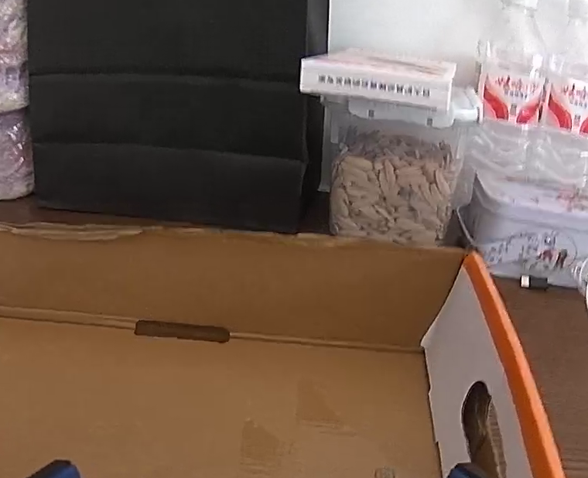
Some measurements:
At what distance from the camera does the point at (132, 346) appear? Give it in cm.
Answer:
32.3 cm
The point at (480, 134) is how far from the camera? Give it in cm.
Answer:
46.9 cm
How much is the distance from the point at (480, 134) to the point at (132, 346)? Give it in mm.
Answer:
330 mm
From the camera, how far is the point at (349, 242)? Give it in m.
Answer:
0.308 m
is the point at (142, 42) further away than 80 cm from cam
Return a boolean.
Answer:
false
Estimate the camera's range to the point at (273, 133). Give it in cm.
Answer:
44.6 cm
